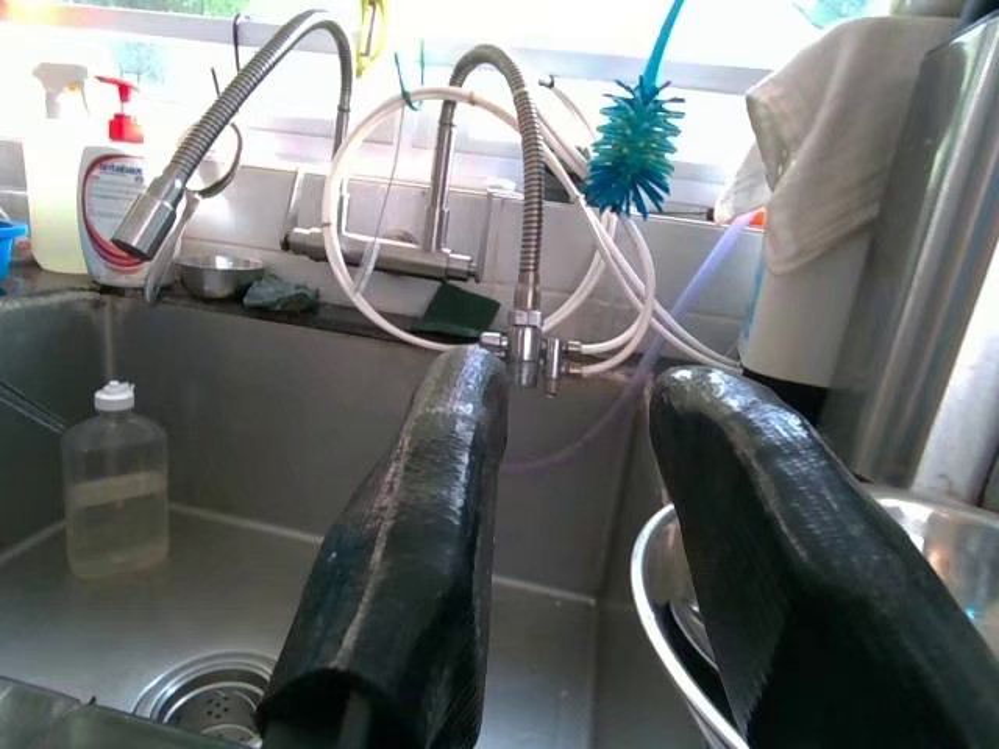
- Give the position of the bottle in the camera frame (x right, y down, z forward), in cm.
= [-32.7, 7.3, 52.4]
